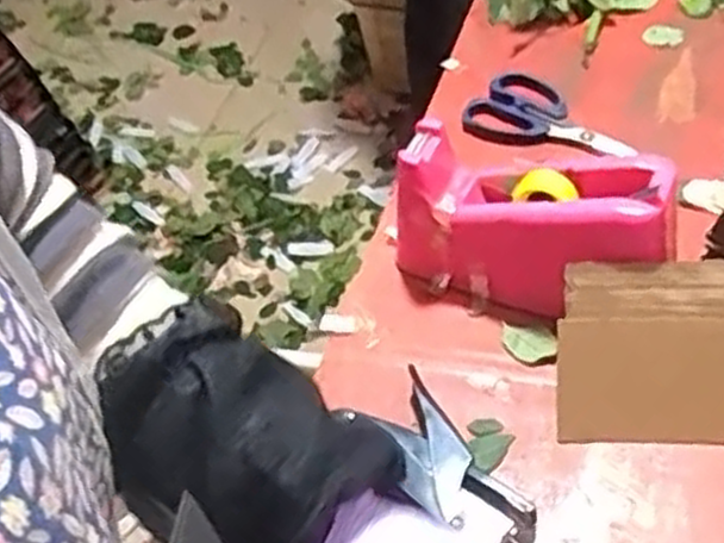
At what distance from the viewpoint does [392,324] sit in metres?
0.671

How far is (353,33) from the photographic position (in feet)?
7.161

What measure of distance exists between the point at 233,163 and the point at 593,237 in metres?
1.461

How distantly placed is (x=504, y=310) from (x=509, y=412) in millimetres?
86

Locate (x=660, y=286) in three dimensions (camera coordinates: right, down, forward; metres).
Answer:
(0.186, 0.010, 0.558)

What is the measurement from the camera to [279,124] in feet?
6.798

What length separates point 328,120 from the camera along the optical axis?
206.7 cm

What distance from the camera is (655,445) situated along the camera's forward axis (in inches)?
21.71

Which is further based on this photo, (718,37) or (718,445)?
(718,37)

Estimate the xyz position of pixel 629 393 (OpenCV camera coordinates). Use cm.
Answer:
(17.0, 7.7, 56.1)

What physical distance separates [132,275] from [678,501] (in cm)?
33.9

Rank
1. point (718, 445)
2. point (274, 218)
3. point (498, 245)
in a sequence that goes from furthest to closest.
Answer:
point (274, 218), point (498, 245), point (718, 445)

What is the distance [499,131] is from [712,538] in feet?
1.299

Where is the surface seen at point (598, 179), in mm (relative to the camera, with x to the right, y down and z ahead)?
(155, -58, 600)

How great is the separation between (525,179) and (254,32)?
182.5 cm

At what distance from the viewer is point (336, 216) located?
6.029 ft

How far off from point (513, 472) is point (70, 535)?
13.83 inches

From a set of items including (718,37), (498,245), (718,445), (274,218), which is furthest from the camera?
(274,218)

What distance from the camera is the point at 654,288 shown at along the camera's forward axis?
0.557 meters

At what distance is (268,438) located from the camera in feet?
1.256

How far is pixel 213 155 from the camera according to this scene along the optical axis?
79.22 inches

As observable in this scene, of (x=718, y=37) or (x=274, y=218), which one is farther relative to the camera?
(x=274, y=218)

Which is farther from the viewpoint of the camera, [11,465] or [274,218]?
[274,218]
